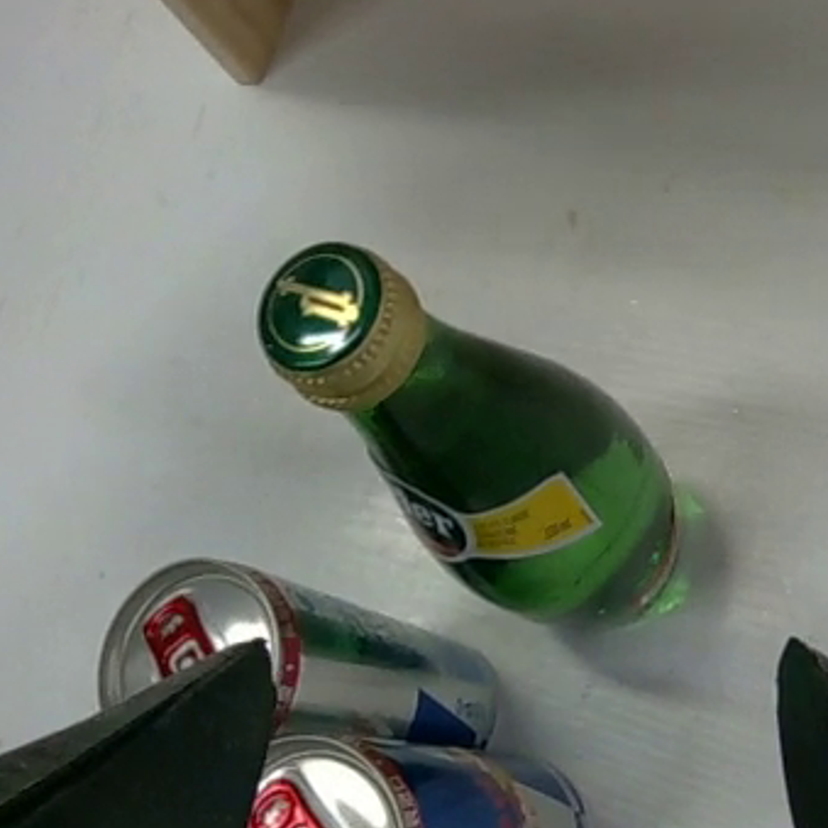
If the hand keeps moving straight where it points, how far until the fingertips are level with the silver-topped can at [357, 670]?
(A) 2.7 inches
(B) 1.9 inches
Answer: (B) 1.9 inches
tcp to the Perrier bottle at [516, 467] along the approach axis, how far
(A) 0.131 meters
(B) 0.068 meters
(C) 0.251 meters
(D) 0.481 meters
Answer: (B) 0.068 meters
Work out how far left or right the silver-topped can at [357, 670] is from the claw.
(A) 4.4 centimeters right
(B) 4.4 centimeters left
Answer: (B) 4.4 centimeters left
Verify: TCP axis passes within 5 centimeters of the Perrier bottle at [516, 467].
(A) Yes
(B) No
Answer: (A) Yes
